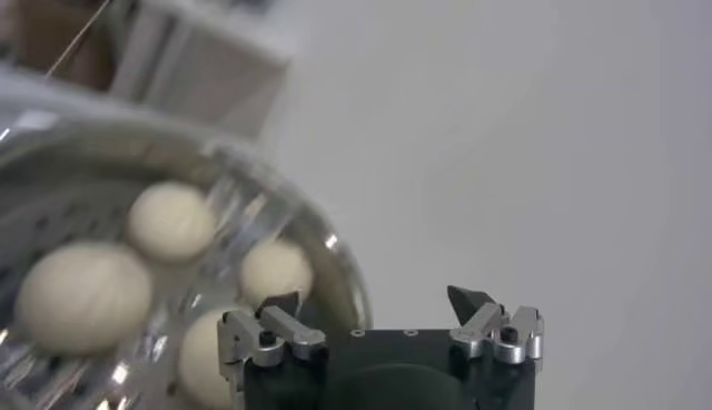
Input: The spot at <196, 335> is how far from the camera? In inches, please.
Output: 11.0
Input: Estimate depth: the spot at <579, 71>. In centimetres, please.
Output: 46.5
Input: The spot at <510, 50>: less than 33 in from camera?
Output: Yes.
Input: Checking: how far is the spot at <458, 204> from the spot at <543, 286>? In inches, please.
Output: 6.6
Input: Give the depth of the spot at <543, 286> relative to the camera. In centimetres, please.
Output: 45.9
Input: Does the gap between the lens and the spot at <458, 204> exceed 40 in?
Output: No.
